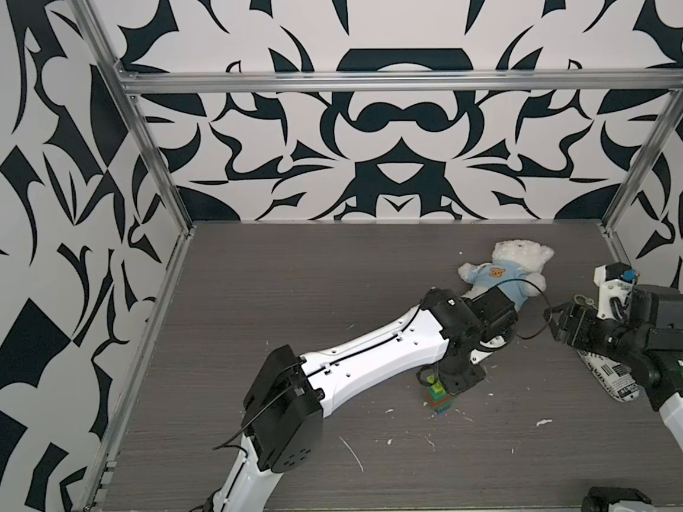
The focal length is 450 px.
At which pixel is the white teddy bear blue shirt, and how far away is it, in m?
(513, 269), 1.014 m
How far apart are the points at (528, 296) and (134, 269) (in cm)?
87.7
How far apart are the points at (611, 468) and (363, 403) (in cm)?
48.1
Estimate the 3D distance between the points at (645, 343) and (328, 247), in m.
0.84
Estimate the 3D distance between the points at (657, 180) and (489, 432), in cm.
73.3
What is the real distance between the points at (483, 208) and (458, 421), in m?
0.61
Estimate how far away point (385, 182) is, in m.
1.16
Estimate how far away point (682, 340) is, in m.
0.58
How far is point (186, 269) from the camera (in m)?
1.20
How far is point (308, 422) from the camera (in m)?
0.45
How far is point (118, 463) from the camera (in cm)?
84.3
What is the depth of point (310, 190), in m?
1.20
